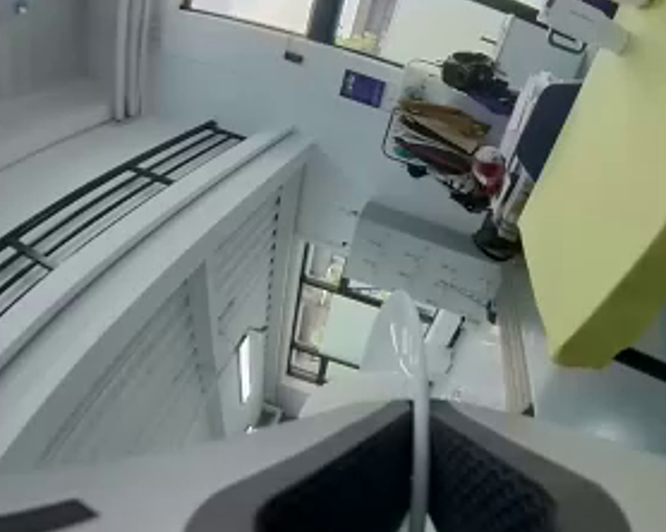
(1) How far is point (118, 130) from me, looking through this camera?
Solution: 4.065 meters
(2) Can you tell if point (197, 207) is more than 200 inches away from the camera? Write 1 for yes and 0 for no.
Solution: 0
